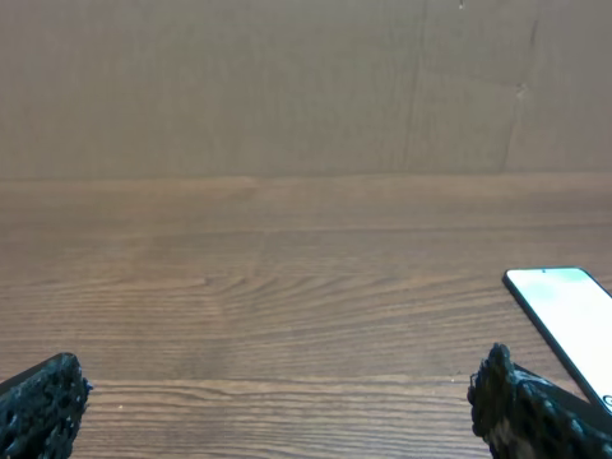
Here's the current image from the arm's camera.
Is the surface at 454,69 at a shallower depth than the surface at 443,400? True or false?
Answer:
false
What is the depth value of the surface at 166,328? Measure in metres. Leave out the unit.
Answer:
0.341
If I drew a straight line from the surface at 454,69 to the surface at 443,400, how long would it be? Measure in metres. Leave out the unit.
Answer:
0.442
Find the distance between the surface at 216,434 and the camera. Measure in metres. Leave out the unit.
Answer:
0.260
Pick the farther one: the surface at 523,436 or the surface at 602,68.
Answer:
surface at 602,68
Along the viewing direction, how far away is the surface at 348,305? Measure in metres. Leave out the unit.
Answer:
0.367
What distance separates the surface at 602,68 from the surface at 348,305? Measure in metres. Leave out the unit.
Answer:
0.494
